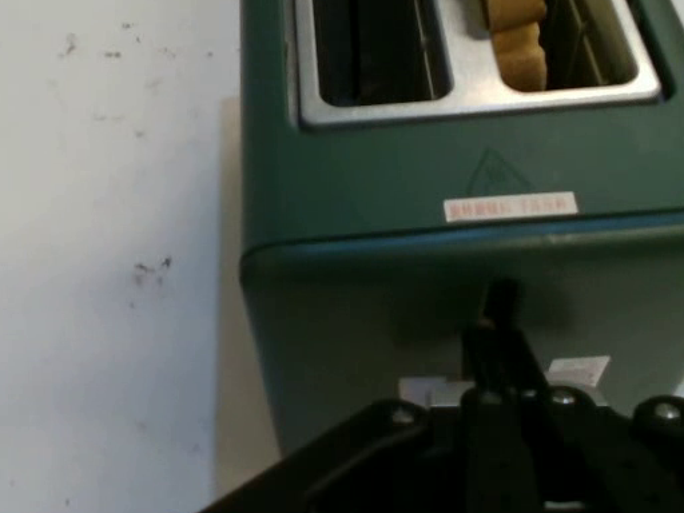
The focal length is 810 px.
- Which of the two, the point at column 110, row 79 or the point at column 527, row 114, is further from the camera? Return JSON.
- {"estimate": "point at column 110, row 79"}
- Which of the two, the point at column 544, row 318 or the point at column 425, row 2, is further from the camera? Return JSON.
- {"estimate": "point at column 425, row 2"}
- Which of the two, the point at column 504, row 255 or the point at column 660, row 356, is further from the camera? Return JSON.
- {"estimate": "point at column 660, row 356"}
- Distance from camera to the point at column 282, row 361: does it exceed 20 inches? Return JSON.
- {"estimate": false}
